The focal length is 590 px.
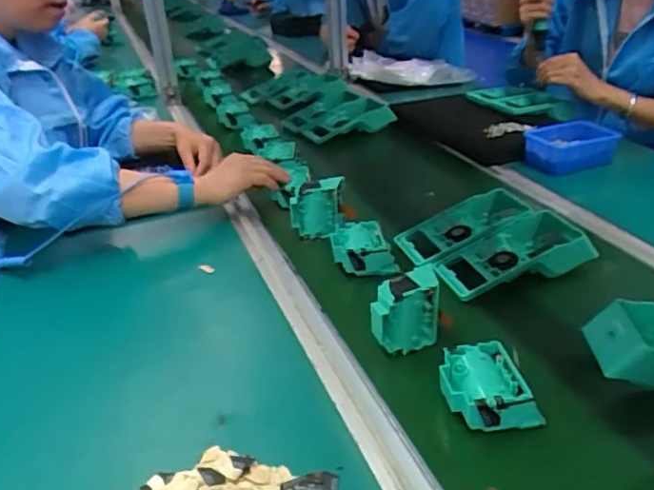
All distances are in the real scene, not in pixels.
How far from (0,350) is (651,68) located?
129.3 centimetres

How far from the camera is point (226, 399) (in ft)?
1.763

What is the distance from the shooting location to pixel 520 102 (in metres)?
1.267

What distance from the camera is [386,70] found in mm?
1616

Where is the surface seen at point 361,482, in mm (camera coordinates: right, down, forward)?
(27, 184, 451)

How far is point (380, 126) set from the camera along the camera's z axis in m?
1.242

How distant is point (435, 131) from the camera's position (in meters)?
1.196

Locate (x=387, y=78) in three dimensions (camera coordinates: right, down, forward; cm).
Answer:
(16.9, -45.9, 160.9)

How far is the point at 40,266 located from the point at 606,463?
70.4 cm

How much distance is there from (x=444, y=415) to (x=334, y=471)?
11.7 centimetres

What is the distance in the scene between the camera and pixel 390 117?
124.4 centimetres

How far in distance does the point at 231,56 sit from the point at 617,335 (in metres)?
1.708

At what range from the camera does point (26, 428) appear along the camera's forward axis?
52.9cm

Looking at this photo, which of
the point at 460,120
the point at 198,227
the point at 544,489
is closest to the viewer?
the point at 544,489

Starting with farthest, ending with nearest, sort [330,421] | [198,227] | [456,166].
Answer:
1. [456,166]
2. [198,227]
3. [330,421]

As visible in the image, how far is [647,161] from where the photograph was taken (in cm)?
113.1

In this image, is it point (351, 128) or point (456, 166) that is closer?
point (456, 166)

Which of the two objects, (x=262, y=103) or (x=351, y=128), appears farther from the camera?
(x=262, y=103)

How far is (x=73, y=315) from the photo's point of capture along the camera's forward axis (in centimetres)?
69.2

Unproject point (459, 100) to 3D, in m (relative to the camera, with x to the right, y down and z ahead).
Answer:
(0.299, -0.327, 1.310)

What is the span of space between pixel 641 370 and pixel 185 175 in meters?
0.603

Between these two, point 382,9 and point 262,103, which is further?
point 382,9

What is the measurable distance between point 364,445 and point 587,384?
0.753 ft
